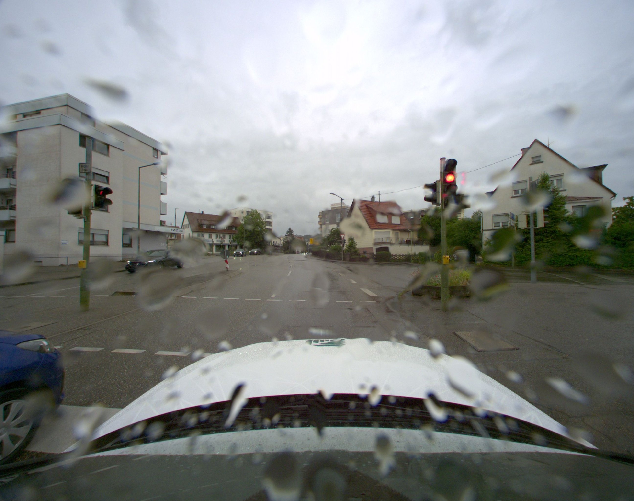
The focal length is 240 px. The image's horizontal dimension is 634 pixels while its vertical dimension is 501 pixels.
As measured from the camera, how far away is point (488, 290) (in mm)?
7421

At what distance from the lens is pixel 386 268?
59.3ft

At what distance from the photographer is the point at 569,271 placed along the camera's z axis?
1636 centimetres

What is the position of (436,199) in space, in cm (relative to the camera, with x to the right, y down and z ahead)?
(269, -115, 557)

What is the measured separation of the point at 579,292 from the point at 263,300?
9356 mm

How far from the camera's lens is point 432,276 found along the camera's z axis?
7.36 metres

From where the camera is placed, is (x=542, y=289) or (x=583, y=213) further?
(x=583, y=213)

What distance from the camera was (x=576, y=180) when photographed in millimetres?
19321

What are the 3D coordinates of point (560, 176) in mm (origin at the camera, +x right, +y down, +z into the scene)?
(20208, -6037, 20058)

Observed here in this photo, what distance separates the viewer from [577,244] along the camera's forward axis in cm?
1932

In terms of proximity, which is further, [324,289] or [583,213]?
[583,213]

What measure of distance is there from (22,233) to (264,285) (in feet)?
86.9

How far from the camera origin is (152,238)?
3034 centimetres

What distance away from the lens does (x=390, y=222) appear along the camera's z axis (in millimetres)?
34750

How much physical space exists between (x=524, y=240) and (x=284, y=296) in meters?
21.8

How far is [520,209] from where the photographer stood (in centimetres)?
2169

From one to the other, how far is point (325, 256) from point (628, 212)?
107ft

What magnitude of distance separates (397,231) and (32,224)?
38660 mm

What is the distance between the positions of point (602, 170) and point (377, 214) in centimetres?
2069

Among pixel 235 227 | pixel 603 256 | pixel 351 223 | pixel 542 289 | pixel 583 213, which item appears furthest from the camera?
pixel 235 227

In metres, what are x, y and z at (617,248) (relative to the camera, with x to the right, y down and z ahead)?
(20.16, -0.02, 16.13)

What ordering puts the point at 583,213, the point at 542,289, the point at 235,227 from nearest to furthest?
the point at 542,289 → the point at 583,213 → the point at 235,227
